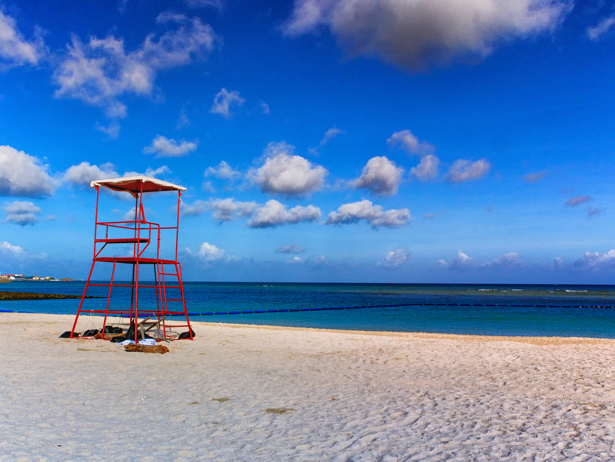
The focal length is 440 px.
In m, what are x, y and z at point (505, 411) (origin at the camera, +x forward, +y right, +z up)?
(5.87, 2.64, -2.41)

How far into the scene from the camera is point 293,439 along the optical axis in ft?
15.8

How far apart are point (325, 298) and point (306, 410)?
54.8 meters

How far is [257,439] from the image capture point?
483 centimetres

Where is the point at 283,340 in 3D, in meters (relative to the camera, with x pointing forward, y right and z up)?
(13.22, -0.73, -3.27)

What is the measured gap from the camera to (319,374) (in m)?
8.29

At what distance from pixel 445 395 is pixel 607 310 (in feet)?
127

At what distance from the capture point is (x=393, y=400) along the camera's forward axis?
647 cm

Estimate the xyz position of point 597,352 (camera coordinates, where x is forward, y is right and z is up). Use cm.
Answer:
(1094, 724, -304)

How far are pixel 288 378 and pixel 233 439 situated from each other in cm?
313

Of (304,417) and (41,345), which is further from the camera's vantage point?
(41,345)

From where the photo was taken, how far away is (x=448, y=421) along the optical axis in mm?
5476

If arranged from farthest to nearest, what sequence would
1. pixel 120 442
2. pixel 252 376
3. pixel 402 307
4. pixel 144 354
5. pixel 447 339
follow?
pixel 402 307 → pixel 447 339 → pixel 144 354 → pixel 252 376 → pixel 120 442

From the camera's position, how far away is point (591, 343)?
47.2 feet

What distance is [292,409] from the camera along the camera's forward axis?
5987 millimetres

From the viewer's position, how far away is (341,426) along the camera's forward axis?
5.27 metres

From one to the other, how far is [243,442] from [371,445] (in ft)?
4.45

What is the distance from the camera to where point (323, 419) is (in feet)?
18.2

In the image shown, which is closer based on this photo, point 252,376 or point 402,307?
point 252,376

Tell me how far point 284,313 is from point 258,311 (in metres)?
1.73

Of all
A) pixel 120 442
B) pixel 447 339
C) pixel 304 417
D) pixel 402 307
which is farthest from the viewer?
pixel 402 307

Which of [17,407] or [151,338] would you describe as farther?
[151,338]

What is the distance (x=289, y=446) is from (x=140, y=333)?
807cm
